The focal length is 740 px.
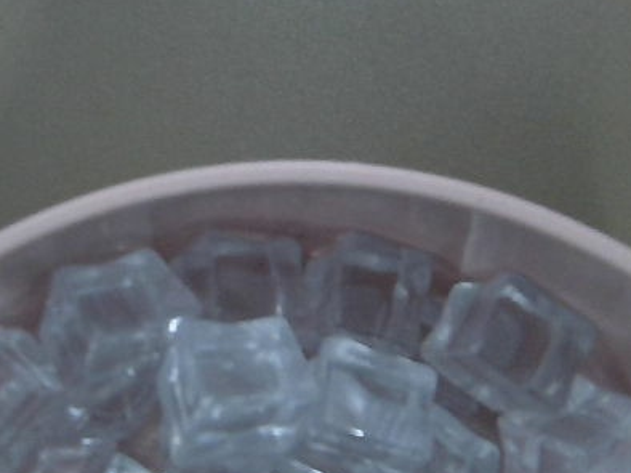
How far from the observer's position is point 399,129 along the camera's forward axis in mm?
209

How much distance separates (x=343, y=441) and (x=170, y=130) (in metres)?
0.097

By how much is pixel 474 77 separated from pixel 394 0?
0.101 feet

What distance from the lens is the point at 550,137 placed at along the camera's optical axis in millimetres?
212

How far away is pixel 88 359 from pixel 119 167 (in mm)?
66

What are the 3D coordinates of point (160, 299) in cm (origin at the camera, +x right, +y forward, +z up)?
(-3.5, 16.6, -1.4)

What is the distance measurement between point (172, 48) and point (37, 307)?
0.267 feet

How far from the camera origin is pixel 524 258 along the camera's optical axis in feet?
0.654

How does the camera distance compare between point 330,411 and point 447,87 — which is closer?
point 330,411

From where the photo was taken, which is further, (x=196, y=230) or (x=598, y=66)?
(x=598, y=66)

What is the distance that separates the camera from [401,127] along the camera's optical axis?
209 mm

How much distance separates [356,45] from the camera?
20.7cm

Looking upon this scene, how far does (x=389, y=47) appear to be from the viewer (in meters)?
0.208

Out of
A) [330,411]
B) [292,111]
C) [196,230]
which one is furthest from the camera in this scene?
[292,111]

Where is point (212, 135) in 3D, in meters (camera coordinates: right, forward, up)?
(-0.029, 0.206, 0.028)

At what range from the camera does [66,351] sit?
6.22 inches

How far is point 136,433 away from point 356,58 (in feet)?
0.379

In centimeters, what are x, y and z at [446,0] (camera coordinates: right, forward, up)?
(3.6, 20.8, 6.6)

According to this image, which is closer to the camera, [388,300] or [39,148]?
[388,300]

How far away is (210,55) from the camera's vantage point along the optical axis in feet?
0.672

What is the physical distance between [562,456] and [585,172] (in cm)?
8.3

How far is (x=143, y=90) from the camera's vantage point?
204mm

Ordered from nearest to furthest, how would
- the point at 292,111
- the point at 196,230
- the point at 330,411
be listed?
the point at 330,411, the point at 196,230, the point at 292,111
